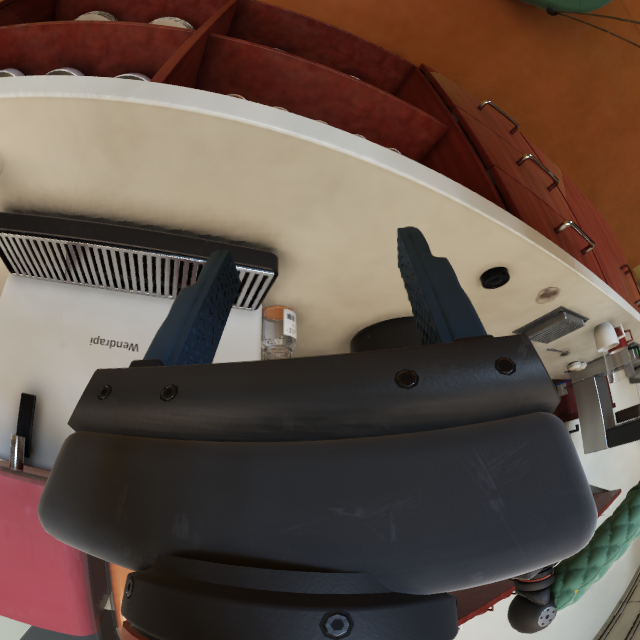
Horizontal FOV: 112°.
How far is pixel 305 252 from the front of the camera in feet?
1.335

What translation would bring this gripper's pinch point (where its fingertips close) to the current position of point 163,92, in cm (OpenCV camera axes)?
(-13.0, -16.3, 5.8)

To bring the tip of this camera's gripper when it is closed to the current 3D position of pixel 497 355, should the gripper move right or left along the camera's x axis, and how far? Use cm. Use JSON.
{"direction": "right", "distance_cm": 3.9}

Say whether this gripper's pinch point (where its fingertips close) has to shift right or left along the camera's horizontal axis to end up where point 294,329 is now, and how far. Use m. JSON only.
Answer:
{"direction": "left", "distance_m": 0.039}

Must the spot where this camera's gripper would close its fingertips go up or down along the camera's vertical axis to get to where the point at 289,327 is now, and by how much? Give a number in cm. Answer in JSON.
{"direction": "down", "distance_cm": 4.2}

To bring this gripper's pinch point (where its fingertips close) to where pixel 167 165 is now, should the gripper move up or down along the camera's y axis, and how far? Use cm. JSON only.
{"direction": "up", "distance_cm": 11.6}

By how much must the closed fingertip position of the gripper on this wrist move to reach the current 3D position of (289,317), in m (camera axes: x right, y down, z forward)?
(-0.047, 0.026, 0.377)

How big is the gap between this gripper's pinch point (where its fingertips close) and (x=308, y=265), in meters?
0.287

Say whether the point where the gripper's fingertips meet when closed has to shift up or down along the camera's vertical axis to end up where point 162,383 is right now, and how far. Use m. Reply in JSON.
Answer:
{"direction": "down", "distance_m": 0.045}

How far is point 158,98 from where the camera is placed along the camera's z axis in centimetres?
20.3

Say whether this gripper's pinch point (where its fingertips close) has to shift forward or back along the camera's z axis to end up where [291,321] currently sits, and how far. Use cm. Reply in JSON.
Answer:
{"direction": "forward", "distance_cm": 37.7}

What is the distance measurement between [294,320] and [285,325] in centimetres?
2.6

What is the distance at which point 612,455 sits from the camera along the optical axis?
4.984ft

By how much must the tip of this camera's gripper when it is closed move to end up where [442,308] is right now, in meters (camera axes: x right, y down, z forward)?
(0.039, 0.027, -0.058)

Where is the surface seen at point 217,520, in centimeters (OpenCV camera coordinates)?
(-1.6, 3.1, 4.3)

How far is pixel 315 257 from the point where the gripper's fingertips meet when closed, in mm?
273

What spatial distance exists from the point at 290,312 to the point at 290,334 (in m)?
0.039

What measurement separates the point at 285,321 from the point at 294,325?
0.021 metres

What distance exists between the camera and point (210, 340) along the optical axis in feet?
0.392

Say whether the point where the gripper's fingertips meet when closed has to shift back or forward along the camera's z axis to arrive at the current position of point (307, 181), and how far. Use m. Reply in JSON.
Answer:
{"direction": "forward", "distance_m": 0.150}
